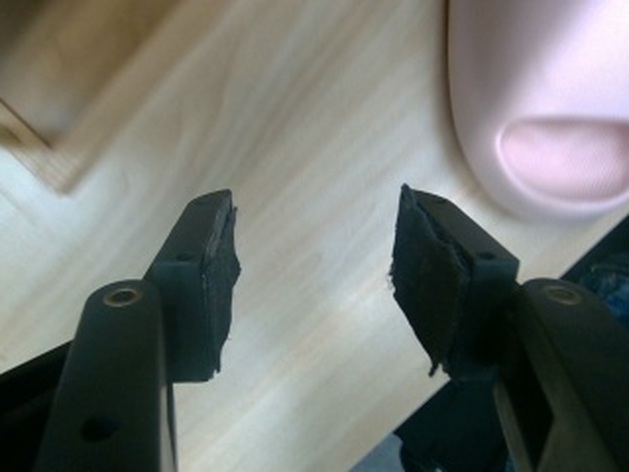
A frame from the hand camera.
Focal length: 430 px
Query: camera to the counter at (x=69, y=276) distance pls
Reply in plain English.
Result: It's roughly 27.5 cm from the lens.
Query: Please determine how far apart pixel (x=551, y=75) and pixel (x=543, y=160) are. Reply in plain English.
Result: Just about 5.5 cm.
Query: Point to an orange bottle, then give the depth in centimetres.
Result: I can't answer that: there isn't an orange bottle in the photo.
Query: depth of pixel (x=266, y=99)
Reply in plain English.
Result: It's about 26.9 cm away.
